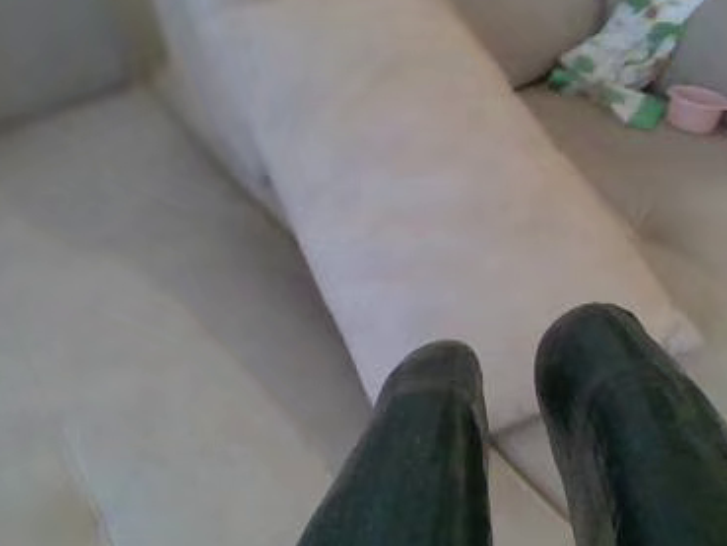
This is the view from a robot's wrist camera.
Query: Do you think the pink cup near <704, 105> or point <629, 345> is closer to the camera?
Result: Point <629, 345>.
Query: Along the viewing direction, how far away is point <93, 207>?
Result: 97.5 cm.
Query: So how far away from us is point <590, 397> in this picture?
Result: 7.8 cm.
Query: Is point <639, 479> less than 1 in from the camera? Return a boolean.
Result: False
